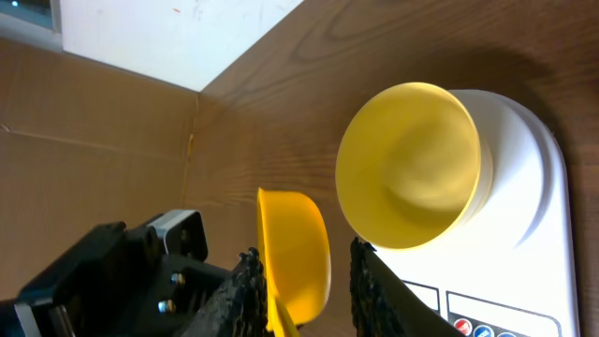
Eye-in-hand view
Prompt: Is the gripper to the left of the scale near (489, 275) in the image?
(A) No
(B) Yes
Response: B

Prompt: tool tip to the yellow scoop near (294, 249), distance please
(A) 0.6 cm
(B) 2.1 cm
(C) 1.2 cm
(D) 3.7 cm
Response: D

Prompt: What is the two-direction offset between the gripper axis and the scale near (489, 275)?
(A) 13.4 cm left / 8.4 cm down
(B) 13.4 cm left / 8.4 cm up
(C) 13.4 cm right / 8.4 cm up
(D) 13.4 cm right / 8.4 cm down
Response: D

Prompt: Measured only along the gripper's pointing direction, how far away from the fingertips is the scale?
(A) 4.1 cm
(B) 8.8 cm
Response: B

